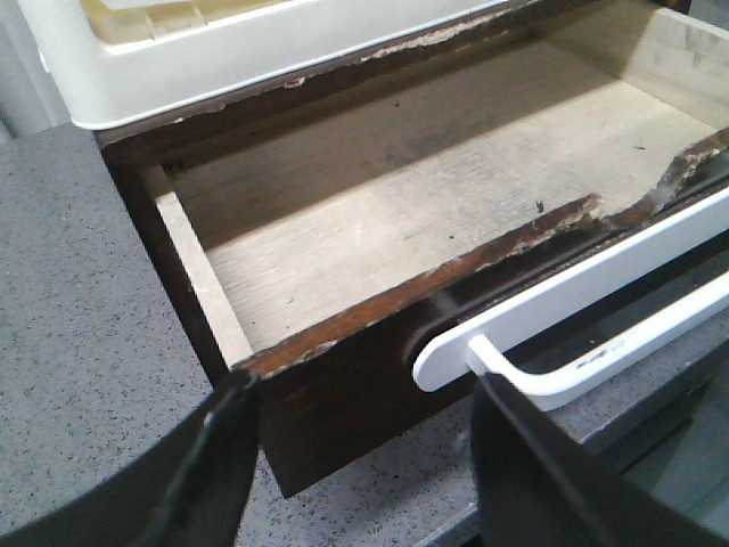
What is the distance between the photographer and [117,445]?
1.165 feet

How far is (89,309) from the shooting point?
443mm

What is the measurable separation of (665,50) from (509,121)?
0.335 feet

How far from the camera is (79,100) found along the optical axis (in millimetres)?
217

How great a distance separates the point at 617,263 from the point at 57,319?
405 millimetres

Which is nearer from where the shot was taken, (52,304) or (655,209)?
(655,209)

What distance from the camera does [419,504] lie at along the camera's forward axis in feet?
1.03

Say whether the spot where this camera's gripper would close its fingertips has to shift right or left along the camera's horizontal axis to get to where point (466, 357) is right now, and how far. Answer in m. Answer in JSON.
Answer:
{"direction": "right", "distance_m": 0.036}

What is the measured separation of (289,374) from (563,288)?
0.346ft

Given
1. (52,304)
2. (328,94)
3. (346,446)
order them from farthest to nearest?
(52,304) > (328,94) > (346,446)

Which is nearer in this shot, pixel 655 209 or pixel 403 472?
pixel 655 209

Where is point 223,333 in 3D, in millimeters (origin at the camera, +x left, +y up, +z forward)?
(46, -27, 184)

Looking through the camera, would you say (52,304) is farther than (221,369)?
Yes

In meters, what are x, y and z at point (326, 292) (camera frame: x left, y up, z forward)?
(0.019, -0.020, 0.276)

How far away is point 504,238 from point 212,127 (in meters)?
0.13

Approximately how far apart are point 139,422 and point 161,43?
251mm

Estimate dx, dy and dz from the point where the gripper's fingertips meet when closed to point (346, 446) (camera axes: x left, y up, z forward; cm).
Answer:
(0.6, -3.7, 8.6)

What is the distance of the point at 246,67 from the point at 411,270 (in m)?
0.12

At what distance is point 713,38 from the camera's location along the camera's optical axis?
323mm

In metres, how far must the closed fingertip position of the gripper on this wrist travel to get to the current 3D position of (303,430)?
0.07

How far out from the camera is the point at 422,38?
268 mm

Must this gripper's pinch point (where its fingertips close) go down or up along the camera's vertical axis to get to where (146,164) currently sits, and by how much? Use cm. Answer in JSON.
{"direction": "up", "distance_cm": 6.8}

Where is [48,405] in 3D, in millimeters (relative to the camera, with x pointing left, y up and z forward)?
(213, -104, 381)

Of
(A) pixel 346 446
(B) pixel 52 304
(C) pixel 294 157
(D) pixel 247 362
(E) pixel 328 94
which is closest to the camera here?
(D) pixel 247 362

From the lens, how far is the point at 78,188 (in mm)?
565

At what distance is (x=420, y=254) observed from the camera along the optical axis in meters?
0.29

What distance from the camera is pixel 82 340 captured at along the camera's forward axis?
421 mm
